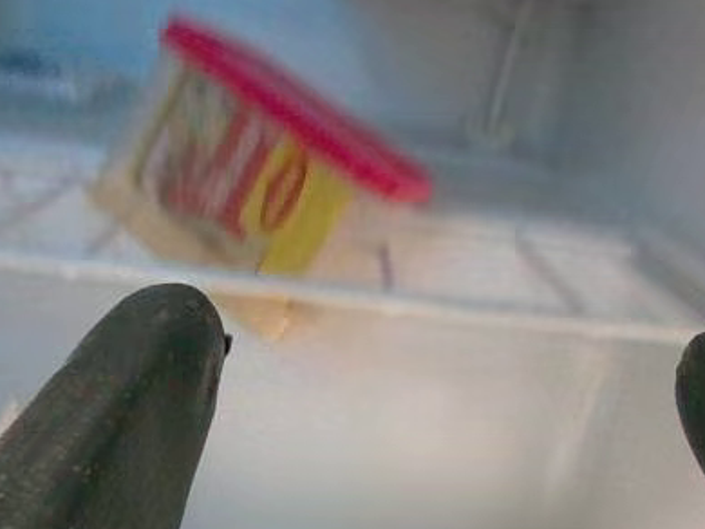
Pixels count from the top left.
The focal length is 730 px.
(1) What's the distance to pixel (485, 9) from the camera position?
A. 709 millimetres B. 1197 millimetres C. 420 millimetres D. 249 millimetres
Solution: C. 420 millimetres
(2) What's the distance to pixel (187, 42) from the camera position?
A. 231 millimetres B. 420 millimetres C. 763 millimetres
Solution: A. 231 millimetres
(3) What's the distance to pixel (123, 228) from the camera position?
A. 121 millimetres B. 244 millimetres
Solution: B. 244 millimetres
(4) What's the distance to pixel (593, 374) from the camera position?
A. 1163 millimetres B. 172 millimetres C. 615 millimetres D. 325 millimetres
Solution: D. 325 millimetres
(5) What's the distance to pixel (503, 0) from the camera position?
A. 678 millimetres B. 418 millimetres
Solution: B. 418 millimetres
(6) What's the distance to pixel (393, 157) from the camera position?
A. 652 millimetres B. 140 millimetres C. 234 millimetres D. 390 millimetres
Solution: C. 234 millimetres
